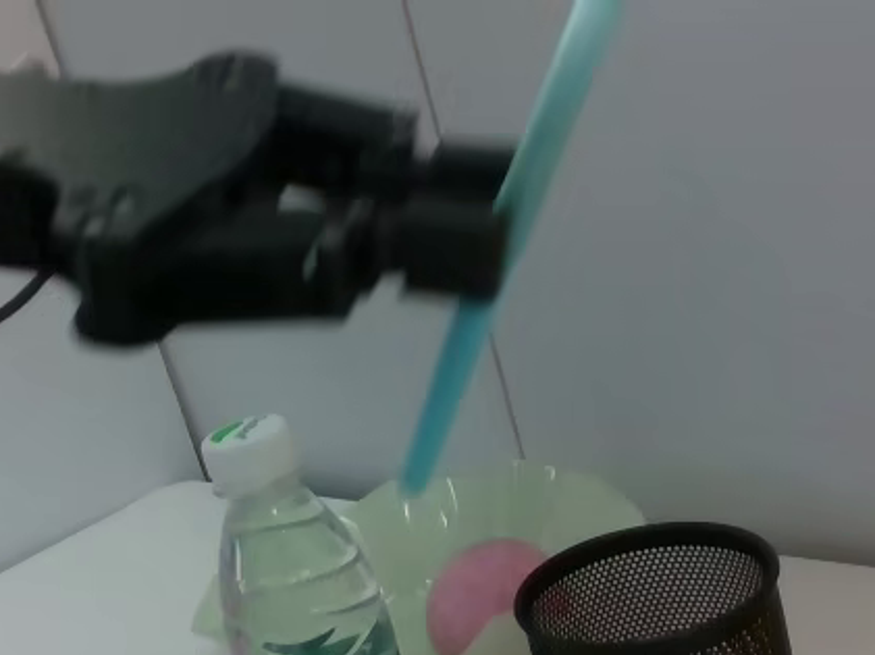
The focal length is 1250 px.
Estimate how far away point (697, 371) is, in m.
0.61
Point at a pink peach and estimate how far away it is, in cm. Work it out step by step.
Location: (487, 589)
Endpoints: (430, 638), (526, 543)
Span in pixels = √((526 − 430)² + (638 − 543)²) = 135 px
Real span ≈ 6.2 cm
Distance from the camera = focal length × real span ÷ span in pixels = 1250 × 6.2 ÷ 135 = 57.4 cm
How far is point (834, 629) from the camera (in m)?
0.54
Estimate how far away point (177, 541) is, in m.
0.91
